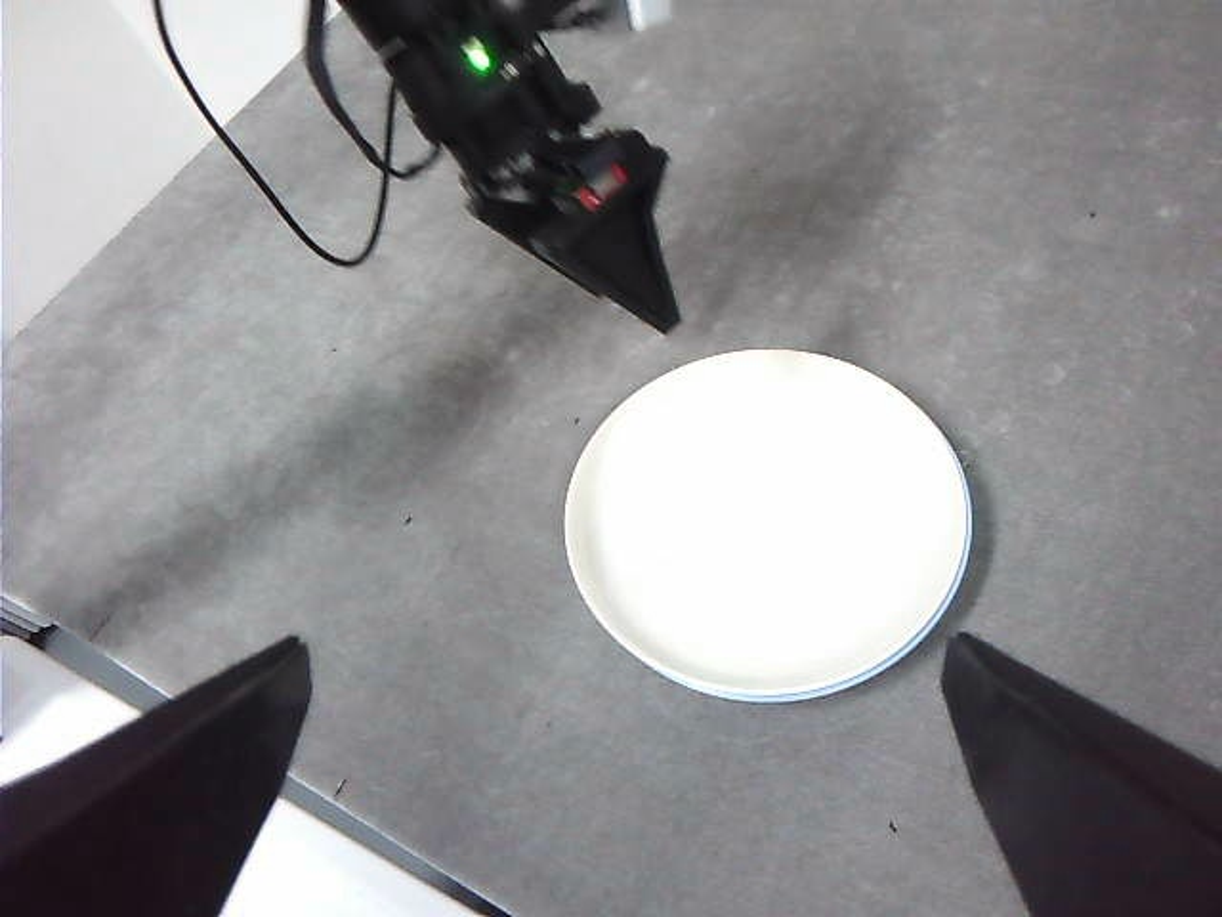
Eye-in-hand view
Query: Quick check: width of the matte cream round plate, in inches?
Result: approx. 8.2 in
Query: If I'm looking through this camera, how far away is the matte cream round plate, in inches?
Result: approx. 18.4 in
